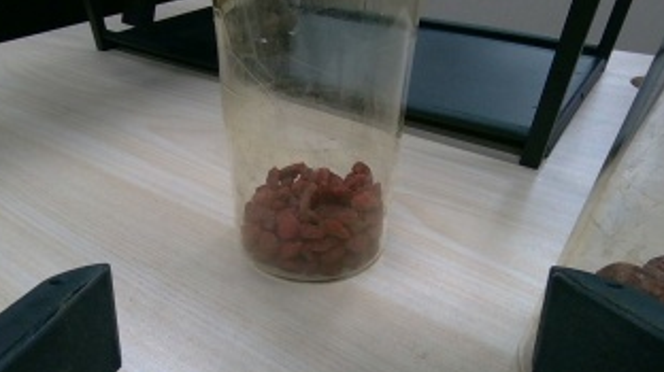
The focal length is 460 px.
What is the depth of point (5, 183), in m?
0.250
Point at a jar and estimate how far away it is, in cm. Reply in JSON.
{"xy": [316, 54], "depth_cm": 13.4}
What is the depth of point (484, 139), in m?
0.276
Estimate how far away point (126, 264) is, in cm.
19.7
